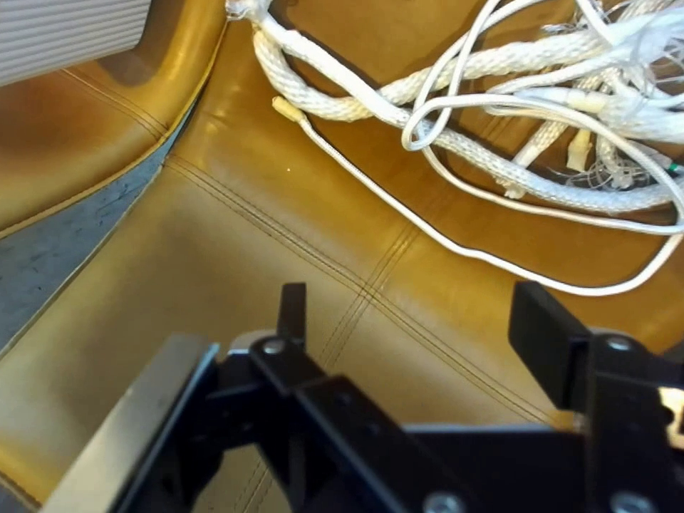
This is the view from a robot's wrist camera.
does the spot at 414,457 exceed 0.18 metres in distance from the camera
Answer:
no
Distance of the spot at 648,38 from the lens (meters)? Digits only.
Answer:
0.33
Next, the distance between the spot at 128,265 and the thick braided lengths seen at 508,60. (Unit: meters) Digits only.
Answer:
0.31
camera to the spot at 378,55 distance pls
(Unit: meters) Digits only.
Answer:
0.39
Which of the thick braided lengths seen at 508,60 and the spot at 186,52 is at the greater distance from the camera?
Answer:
spot at 186,52
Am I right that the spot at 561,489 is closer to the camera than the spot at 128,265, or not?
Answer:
yes
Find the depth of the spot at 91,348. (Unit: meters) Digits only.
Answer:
0.34
